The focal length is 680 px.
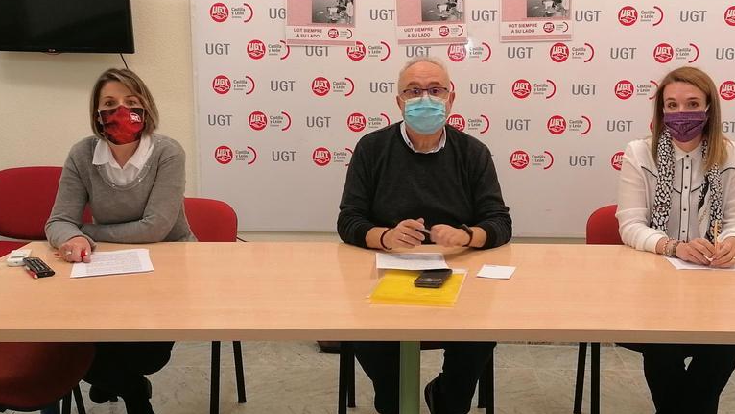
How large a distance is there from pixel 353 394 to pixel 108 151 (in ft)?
4.46

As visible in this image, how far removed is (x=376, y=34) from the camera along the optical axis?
10.8ft

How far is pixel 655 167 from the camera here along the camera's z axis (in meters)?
2.34

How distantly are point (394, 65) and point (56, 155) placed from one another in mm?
1818

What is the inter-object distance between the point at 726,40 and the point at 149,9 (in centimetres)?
284

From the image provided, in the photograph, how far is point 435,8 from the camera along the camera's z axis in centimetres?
324

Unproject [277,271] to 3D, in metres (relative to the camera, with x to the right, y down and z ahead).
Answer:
(-0.26, 0.19, 2.06)

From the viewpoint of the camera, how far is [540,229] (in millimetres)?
3414

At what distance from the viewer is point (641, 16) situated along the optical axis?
313 centimetres

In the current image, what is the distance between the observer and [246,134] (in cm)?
347

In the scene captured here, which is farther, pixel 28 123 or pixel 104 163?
pixel 28 123

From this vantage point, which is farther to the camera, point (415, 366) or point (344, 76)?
point (344, 76)

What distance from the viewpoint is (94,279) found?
2.01 metres

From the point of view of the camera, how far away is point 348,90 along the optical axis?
338cm

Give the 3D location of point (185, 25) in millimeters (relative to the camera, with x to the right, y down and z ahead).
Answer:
(-905, -911, 3438)

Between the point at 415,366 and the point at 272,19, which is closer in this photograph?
the point at 415,366

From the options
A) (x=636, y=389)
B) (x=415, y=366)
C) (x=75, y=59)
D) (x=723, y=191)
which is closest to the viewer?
(x=415, y=366)

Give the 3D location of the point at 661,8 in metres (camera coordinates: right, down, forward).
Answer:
(1.41, -0.95, 3.11)

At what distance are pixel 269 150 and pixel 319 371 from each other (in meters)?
1.11

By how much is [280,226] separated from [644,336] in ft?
7.59

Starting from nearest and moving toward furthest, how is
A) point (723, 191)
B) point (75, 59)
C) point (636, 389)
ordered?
1. point (723, 191)
2. point (636, 389)
3. point (75, 59)

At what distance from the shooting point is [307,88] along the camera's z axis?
339 cm

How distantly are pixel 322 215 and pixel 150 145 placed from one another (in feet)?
3.79
